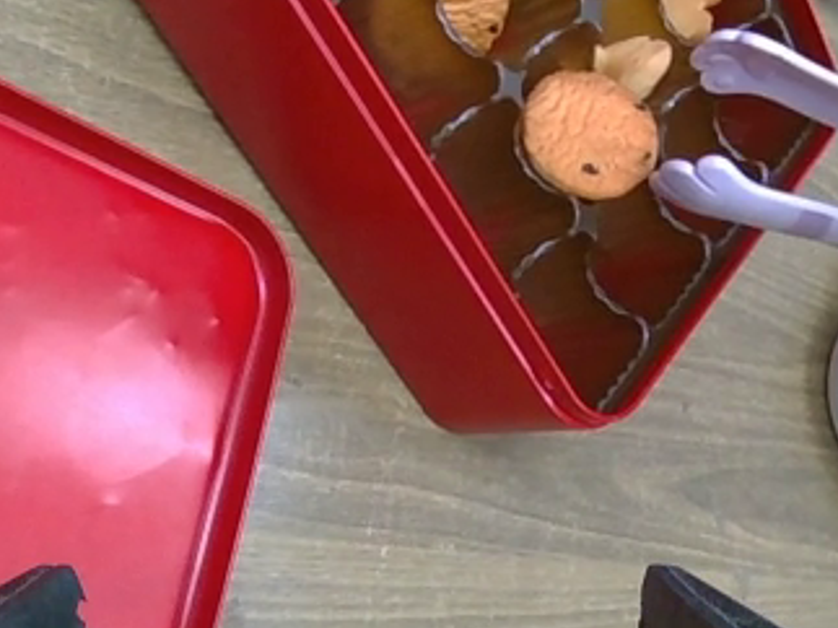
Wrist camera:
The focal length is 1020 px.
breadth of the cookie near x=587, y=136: 0.040 metres
